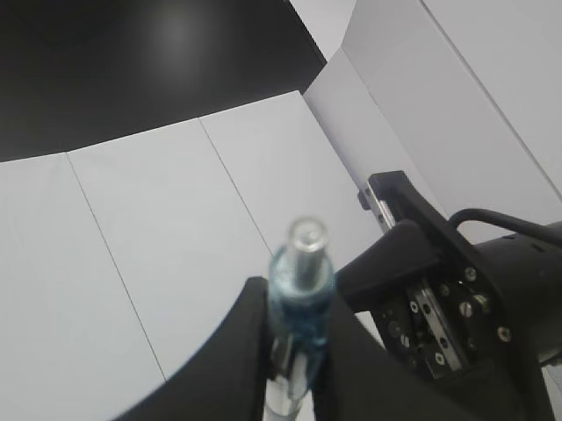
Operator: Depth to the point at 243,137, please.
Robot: 103.5 centimetres
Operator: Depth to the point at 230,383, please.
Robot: 7.0 centimetres
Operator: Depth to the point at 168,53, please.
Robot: 133.4 centimetres
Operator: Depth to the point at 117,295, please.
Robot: 78.1 centimetres
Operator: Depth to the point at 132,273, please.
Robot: 80.8 centimetres
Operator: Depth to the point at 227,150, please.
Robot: 100.4 centimetres
